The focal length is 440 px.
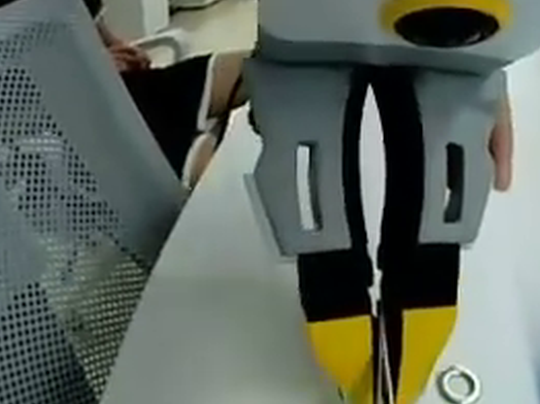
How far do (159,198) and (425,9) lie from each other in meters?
0.211

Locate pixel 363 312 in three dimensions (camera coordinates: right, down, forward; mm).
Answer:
(29, 35, 131)

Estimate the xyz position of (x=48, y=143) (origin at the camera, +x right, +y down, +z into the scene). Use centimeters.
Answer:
(-12.2, -3.8, 21.7)

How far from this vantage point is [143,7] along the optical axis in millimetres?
3044

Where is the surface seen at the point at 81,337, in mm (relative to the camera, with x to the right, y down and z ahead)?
(-107, 65, 216)

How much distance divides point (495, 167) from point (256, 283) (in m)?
0.125

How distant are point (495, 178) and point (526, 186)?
17.4cm

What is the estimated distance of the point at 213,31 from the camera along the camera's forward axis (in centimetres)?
322.3

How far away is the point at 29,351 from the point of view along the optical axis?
0.628 feet

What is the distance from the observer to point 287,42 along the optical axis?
0.107m

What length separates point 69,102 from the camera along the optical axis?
0.721ft

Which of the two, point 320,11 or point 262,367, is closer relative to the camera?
point 320,11

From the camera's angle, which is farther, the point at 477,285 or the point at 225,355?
the point at 477,285

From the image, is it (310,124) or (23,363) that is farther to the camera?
(23,363)

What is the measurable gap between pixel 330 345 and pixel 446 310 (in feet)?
0.135

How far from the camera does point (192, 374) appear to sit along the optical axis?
175mm

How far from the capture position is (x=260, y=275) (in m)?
0.218

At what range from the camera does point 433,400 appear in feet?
0.511

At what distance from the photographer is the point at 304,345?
18.3cm

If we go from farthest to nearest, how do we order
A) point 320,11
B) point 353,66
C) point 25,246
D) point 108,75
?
1. point 108,75
2. point 25,246
3. point 353,66
4. point 320,11

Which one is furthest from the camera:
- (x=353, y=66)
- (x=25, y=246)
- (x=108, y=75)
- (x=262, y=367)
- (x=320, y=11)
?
(x=108, y=75)

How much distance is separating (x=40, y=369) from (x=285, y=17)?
19.5cm

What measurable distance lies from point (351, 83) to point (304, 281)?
61 mm
